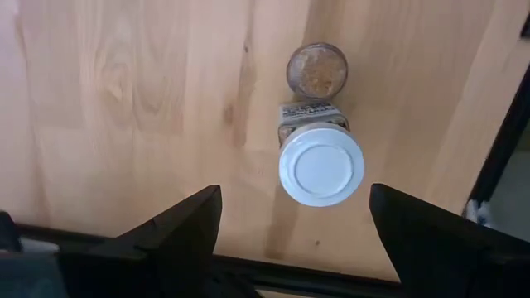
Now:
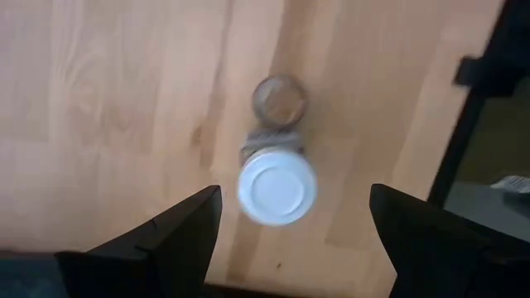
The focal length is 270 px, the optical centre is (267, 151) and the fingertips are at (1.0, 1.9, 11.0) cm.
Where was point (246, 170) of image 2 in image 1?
[287, 150]
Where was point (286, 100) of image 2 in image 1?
[325, 71]
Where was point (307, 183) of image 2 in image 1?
[355, 161]
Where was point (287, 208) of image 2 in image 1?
[333, 189]
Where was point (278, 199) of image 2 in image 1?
[322, 179]
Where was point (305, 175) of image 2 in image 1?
[352, 153]
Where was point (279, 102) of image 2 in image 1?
[317, 73]
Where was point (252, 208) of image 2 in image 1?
[295, 190]
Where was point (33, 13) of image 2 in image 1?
out of view
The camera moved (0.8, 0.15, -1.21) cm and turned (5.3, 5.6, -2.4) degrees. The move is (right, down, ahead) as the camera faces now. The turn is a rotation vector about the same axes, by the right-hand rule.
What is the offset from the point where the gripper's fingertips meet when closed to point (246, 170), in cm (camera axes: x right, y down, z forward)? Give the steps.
Match in image 1: (287, 150)
Lens distortion: small
Corrected for the turn = (287, 150) rotated by (-5.3, -5.6, 2.4) degrees = (260, 175)
Shift in x = 260 - 246 = 14 px
Pixels from centre = 260 - 267 = -7 px
Depth = (focal length × move right - pixels from centre × move ahead) / shift = (270 × 0.8 - (-7) × (-1.21)) / 14 = (216 - 8.47) / 14 = 207.53 / 14 = 14.8 cm
Right of the camera = (x - centre x) × depth / focal length = (246 - 267) × 14.8 / 270 = -1.2 cm
Down from the camera = (y - centre y) × depth / focal length = (170 - 151) × 14.8 / 270 = 1.0 cm
From the fingertips = (right, down, depth) - fingertips = (-1.2, 1.0, 14.8) - (1.0, 1.9, 11.0) = (-2.2, -0.9, 3.8) cm
Would the fingertips close on that exact spot? no
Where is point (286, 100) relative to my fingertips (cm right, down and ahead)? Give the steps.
Match in image 1: (325, 71)
Lens distortion: small
Corrected for the turn = (325, 71) rotated by (-5.3, -5.6, 2.4) degrees = (300, 100)
Shift in x = 300 - 286 = 14 px
Pixels from centre = 300 - 267 = 33 px
Depth = (focal length × move right - pixels from centre × move ahead) / shift = (270 × 0.8 - 33 × (-1.21)) / 14 = (216 - (-39.93)) / 14 = 255.93 / 14 = 18.3 cm
Right of the camera = (x - centre x) × depth / focal length = (286 - 267) × 18.3 / 270 = 1.3 cm
Down from the camera = (y - centre y) × depth / focal length = (100 - 151) × 18.3 / 270 = -3.5 cm
From the fingertips = (right, down, depth) - fingertips = (1.3, -3.5, 18.3) - (1.0, 1.9, 11.0) = (0.3, -5.4, 7.3) cm
Would the fingertips close on that exact spot? no
